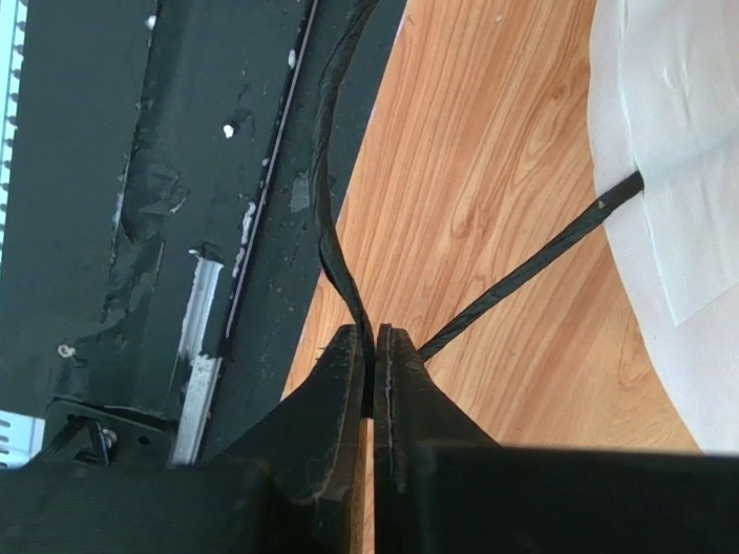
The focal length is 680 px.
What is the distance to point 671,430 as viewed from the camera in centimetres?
35.6

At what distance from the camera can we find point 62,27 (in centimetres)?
29.0

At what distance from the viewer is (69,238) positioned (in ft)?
1.082

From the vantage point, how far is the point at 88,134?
0.309 meters

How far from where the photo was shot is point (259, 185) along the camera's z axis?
0.319m

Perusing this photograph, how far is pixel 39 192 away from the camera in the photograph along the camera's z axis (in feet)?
1.053

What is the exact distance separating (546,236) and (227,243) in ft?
0.502

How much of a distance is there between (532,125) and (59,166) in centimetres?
21.9

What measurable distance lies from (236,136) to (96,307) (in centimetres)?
11.8

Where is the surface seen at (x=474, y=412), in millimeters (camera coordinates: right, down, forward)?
(56, 72, 360)

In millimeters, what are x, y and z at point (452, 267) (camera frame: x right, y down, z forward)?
(40, -5, 328)

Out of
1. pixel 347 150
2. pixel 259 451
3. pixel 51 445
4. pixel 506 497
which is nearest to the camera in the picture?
pixel 506 497

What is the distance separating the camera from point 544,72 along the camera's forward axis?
28.9 centimetres

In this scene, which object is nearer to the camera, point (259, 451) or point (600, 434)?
point (259, 451)

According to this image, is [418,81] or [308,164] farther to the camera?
[308,164]

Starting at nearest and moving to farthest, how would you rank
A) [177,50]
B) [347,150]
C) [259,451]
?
[259,451] < [177,50] < [347,150]

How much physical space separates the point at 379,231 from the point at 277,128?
0.221 feet

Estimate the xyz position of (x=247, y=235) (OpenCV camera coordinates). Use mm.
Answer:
(-59, -20, 329)

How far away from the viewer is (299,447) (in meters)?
0.082

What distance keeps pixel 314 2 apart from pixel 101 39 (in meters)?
0.094

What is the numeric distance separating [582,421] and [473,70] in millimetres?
190

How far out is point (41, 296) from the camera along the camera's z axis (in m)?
0.343

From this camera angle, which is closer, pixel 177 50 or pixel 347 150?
pixel 177 50
